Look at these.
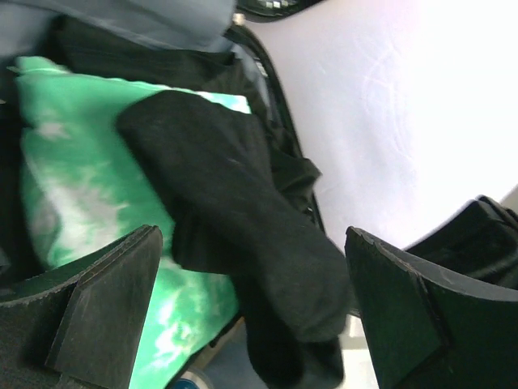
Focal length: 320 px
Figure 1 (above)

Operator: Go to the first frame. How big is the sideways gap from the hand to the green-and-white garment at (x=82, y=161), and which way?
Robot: Left: 11.2 cm.
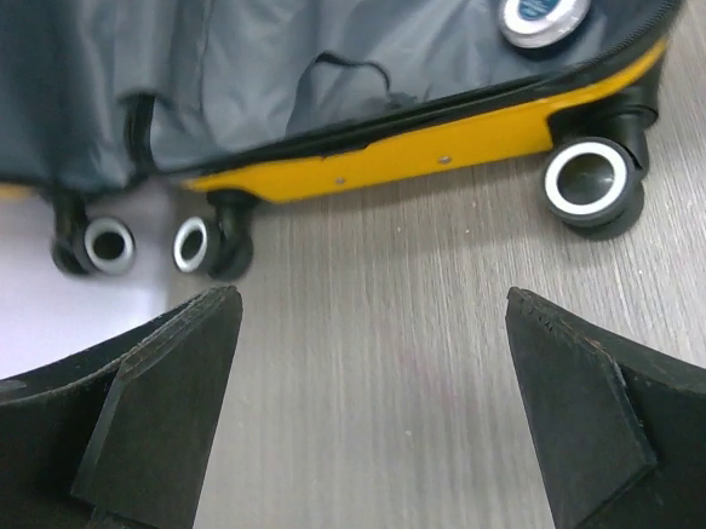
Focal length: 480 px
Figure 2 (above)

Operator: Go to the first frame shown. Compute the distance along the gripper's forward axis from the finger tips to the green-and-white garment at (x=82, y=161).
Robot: About 6.8 cm.
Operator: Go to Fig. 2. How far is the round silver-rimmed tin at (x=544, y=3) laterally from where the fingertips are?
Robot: Right: 12.3 cm.
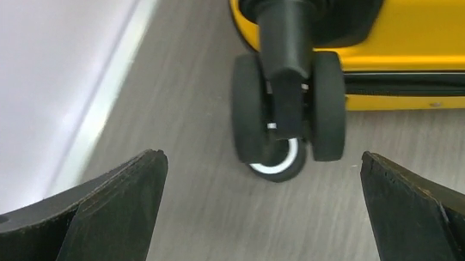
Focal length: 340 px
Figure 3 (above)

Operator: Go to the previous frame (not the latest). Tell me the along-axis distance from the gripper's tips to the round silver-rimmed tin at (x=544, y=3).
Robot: About 27.3 cm.
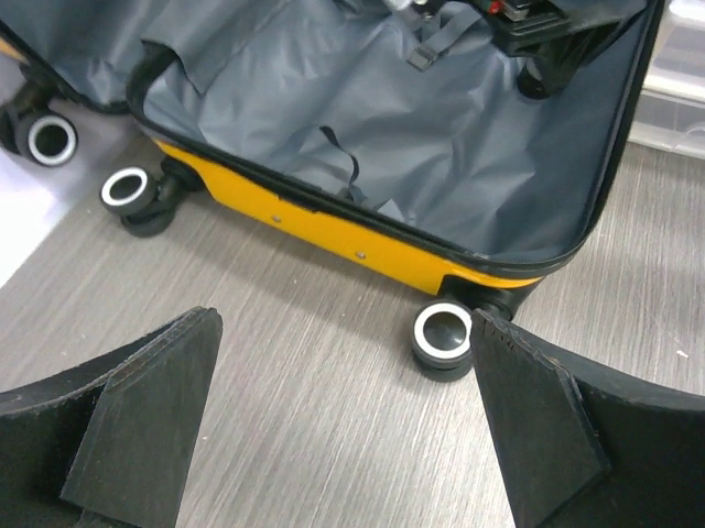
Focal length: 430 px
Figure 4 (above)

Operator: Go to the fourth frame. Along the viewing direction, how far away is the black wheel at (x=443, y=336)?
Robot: About 33.3 cm.
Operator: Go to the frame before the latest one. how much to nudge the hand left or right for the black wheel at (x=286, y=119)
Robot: Right: 1.1 cm.
